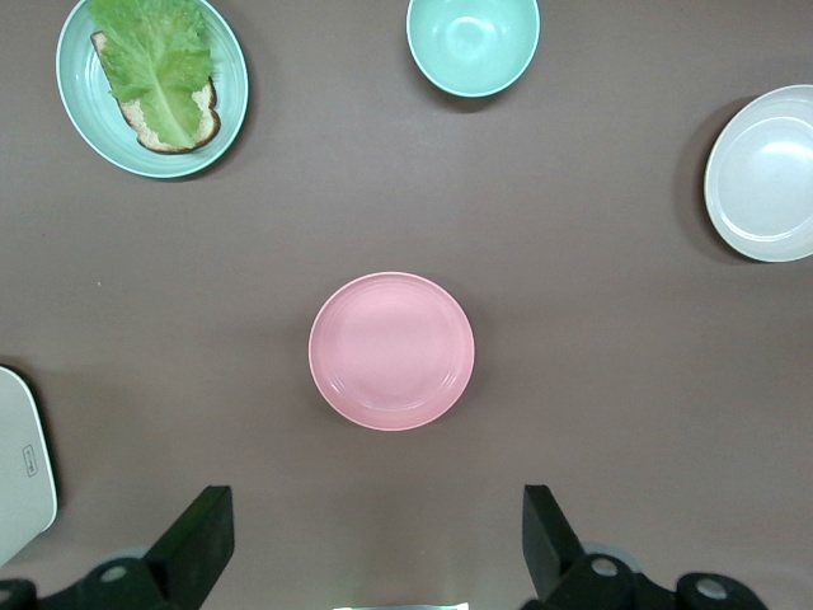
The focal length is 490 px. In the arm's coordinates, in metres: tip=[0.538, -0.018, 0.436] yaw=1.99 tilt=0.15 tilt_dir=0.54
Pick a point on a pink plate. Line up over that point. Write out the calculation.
Pink plate: pixel (390, 350)
Going straight down, the gripper lands at: (394, 279)
Offset right in the image ≈ -0.008 m
Offset up in the image ≈ -0.089 m
Image right, in the arm's axes = (cos(yaw), sin(yaw)) = (cos(1.99), sin(1.99)) = (-0.407, 0.913)
Image up, in the arm's axes = (-sin(yaw), cos(yaw)) = (-0.913, -0.407)
Move = offset right · image right + offset up · image up = -0.008 · (-0.407, 0.913) + (-0.089) · (-0.913, -0.407) = (0.085, 0.029) m
New position = tip + move = (0.538, -0.018) + (0.085, 0.029) = (0.623, 0.011) m
Length of the move = √(0.085² + 0.029²) = 0.090 m
Already lined up (within 0.02 m)? 0.090 ≥ 0.02, so no
